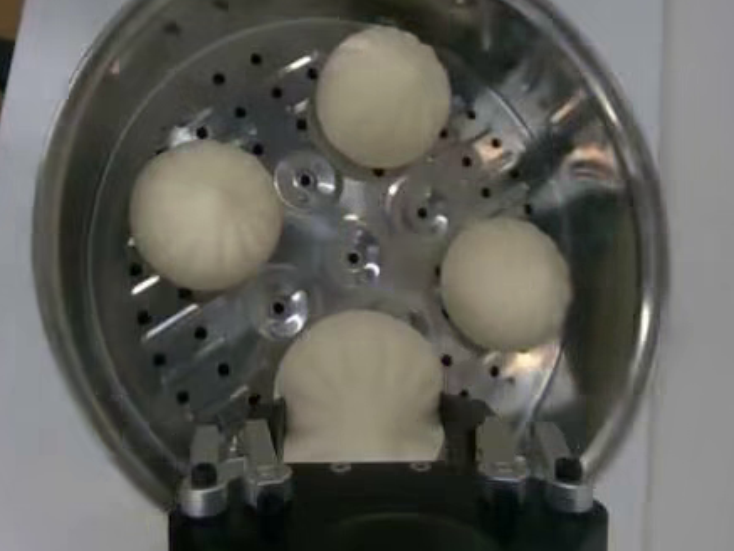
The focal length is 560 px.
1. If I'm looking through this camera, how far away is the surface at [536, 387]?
It's 0.321 m away.
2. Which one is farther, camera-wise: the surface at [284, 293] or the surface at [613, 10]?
It would be the surface at [613, 10].
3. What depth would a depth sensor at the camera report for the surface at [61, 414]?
The surface at [61, 414] sits about 0.396 m away.
